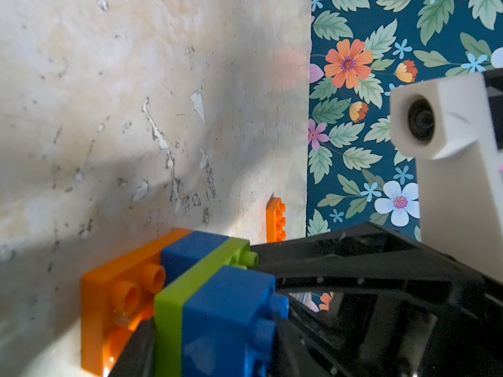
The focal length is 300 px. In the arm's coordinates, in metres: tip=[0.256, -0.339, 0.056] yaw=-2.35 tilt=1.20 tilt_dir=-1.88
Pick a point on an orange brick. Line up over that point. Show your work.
Orange brick: at (120, 303)
Where the gripper would land: (141, 314)
Gap right in the image ≈ -0.011 m
Gap up in the image ≈ 0.009 m
Image right, in the arm's axes = (cos(yaw), sin(yaw)) = (cos(-2.35), sin(-2.35)) = (-0.703, -0.711)
Image up, in the arm's axes = (-sin(yaw), cos(yaw)) = (0.711, -0.703)
Move = gap right × image right + gap up × image up = -0.011 × (-0.703, -0.711) + 0.009 × (0.711, -0.703) = (0.014, 0.001) m
Goal = tip + move = (0.256, -0.339) + (0.014, 0.001) = (0.270, -0.338) m
Distance to move = √(0.014² + 0.001²) = 0.014 m
Already lined up (within 0.02 m)? 0.014 < 0.02, so yes
